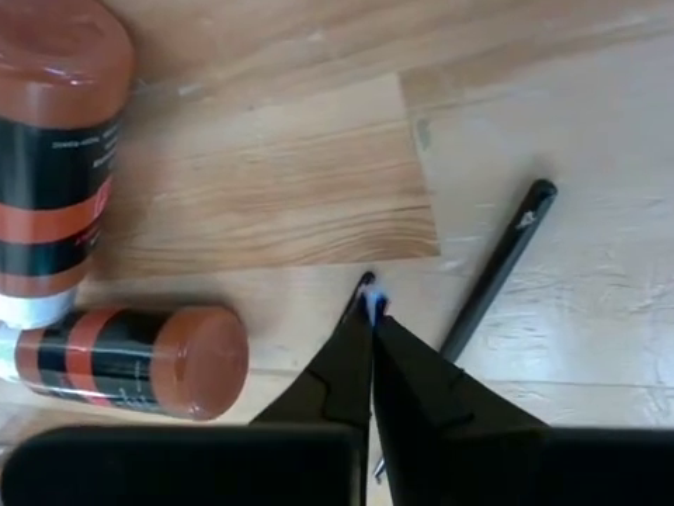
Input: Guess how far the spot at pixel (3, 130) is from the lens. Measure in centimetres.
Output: 8.3 centimetres.
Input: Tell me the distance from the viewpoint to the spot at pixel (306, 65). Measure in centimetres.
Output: Maybe 9.0 centimetres.
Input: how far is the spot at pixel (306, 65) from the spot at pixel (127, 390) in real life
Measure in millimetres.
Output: Around 103 millimetres, point to point.
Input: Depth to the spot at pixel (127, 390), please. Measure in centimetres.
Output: Its depth is about 13.0 centimetres.
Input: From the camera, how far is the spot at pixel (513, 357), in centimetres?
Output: I'd estimate 12.0 centimetres.
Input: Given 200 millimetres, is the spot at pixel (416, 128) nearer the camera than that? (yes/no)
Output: Yes
